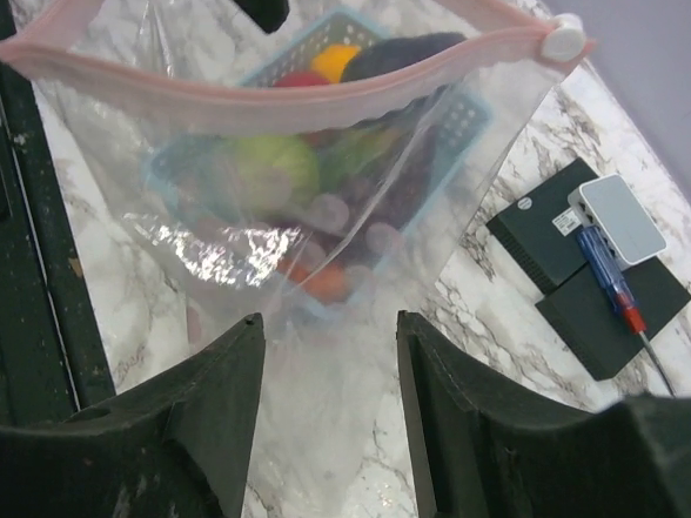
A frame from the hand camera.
**Question:** From where this photo was taken, how far away is the spot at (511, 222)? No need to be exact.
**Answer:** about 50 centimeters

**Question:** The spot at (538, 166) vs the spot at (450, 251): how much deeper into the scene is the first? No need to be exact.
**Answer:** about 8 centimeters

**Question:** Say how far the spot at (538, 166) is from the spot at (140, 407). No need to be exact.
**Answer:** about 59 centimeters

**Question:** what's the real distance the spot at (557, 230) to the spot at (450, 251)
No need to be exact.
**Answer:** about 13 centimeters

**Question:** Which is the more distant of the spot at (557, 230) and the spot at (476, 396)?
**Answer:** the spot at (557, 230)

**Question:** Please identify which of the spot at (400, 280) and the spot at (140, 407) is nearest the camera.
**Answer:** the spot at (140, 407)

